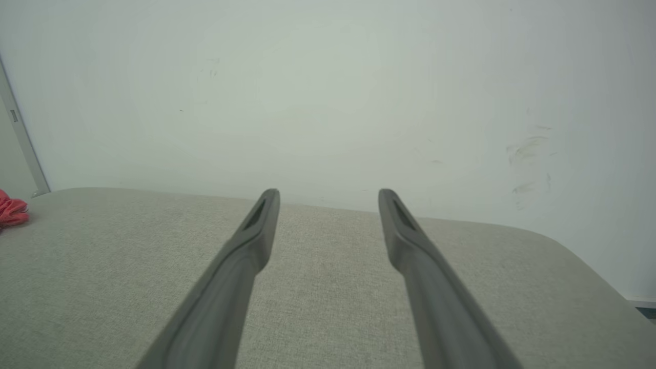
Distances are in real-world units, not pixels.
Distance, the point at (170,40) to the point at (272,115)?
302 millimeters.
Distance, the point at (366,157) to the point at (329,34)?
286 millimeters.
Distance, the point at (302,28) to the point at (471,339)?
613 millimeters.
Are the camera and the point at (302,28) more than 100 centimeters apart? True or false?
False.
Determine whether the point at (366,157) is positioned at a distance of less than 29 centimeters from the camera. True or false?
False.
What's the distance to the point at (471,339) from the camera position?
53 millimeters.
